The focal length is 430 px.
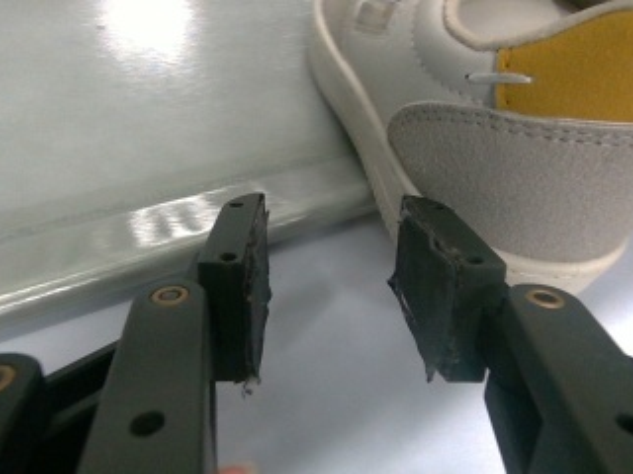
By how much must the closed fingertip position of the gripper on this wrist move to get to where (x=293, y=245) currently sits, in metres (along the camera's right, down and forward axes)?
(-0.009, 0.007, 0.028)

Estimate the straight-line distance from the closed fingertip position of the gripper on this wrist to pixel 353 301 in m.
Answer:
0.03

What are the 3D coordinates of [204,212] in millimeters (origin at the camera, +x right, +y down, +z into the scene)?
(-35, -8, 132)

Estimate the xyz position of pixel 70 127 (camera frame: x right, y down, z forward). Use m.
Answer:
(-0.081, -0.036, 0.138)

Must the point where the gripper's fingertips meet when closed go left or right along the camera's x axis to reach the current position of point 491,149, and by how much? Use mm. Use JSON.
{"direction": "right", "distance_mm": 38}

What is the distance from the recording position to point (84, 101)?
144 millimetres

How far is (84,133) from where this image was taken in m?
0.14

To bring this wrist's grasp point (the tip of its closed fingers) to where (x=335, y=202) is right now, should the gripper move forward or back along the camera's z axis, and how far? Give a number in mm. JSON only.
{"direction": "forward", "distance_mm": 34}

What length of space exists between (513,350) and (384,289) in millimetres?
68

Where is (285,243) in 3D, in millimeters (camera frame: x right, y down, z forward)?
(-10, 2, 135)

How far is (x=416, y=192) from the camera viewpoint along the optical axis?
0.11 metres

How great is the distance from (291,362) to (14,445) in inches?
2.94

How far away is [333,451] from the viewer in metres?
0.11

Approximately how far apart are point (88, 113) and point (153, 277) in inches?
2.53

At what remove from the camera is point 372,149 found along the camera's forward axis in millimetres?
126

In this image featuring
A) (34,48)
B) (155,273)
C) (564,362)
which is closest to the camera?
(564,362)

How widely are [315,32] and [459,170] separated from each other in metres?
0.10

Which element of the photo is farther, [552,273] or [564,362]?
[552,273]

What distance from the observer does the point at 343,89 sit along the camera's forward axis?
0.14 metres

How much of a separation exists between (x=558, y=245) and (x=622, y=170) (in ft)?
0.07

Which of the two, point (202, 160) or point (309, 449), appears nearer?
point (309, 449)

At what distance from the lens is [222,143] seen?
147 mm

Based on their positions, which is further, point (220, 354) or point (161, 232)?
point (161, 232)

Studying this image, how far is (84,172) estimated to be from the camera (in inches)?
5.16

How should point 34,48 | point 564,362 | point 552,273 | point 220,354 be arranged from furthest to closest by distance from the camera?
point 34,48
point 552,273
point 220,354
point 564,362

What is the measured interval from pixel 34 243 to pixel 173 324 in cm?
7.6

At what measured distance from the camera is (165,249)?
0.400 feet
